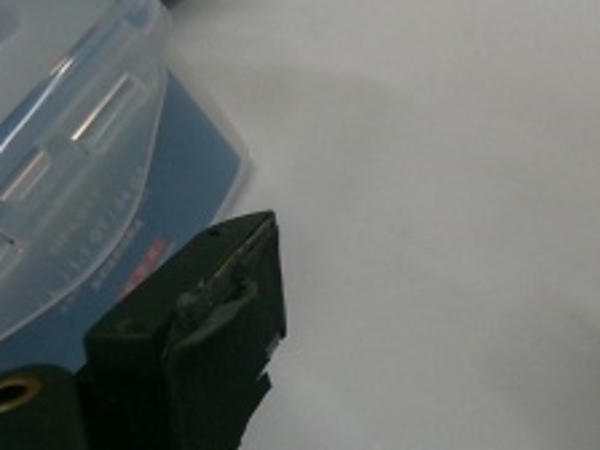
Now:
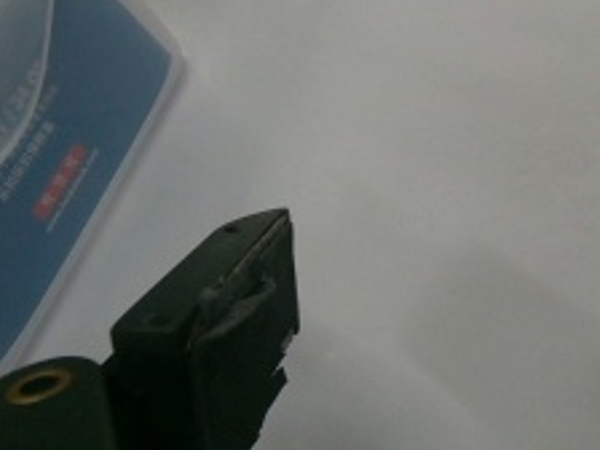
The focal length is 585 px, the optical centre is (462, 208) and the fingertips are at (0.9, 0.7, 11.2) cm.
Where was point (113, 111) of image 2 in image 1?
[190, 208]
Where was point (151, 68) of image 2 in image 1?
[223, 169]
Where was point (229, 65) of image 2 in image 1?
[291, 166]
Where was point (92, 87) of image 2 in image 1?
[177, 188]
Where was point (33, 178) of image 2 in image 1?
[121, 269]
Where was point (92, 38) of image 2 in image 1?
[183, 148]
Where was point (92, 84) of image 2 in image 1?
[177, 186]
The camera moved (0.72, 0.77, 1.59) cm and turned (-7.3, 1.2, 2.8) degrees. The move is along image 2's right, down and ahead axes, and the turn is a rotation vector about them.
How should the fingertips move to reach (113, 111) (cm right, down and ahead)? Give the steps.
Same point in image 1: (190, 208)
Lens distortion: small
With the camera's turn undone = (190, 208) rotated by (7.3, -1.2, -2.8) degrees = (172, 147)
Disparity in x = 172 - 113 = 59 px
Pixels from centre = 172 - 462 = -290 px
Depth = (focal length * move right - pixels from centre * move ahead) / disparity = (585 * 0.72 - (-290) * 1.59) / 59 = (421.2 - (-461.1)) / 59 = 882.3 / 59 = 15.0 cm
Right of the camera = (x - centre x) * depth / focal length = (113 - 462) * 15.0 / 585 = -8.9 cm
Down from the camera = (y - centre y) * depth / focal length = (111 - 208) * 15.0 / 585 = -2.5 cm
Offset = (right, down, depth) - fingertips = (-8.9, -2.5, 15.0) - (0.9, 0.7, 11.2) = (-9.8, -3.2, 3.8) cm
Would the fingertips close on that exact spot? no
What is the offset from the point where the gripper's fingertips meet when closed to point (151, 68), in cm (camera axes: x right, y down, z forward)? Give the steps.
Same point in image 1: (223, 169)
Lens distortion: small
With the camera's turn undone = (223, 169) rotated by (7.3, -1.2, -2.8) degrees = (201, 105)
Disparity in x = 201 - 151 = 50 px
Pixels from centre = 201 - 462 = -261 px
Depth = (focal length * move right - pixels from centre * move ahead) / disparity = (585 * 0.72 - (-261) * 1.59) / 50 = (421.2 - (-414.99)) / 50 = 836.19 / 50 = 16.7 cm
Right of the camera = (x - centre x) * depth / focal length = (151 - 462) * 16.7 / 585 = -8.9 cm
Down from the camera = (y - centre y) * depth / focal length = (68 - 208) * 16.7 / 585 = -4.0 cm
Offset = (right, down, depth) - fingertips = (-8.9, -4.0, 16.7) - (0.9, 0.7, 11.2) = (-9.8, -4.7, 5.5) cm
Would the fingertips close on that exact spot? no
